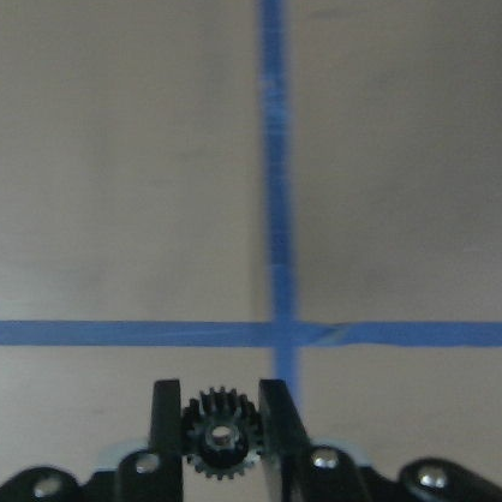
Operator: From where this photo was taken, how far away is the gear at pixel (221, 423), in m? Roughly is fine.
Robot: I'd say 0.13 m.
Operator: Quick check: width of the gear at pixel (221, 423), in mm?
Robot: The gear at pixel (221, 423): about 18 mm.
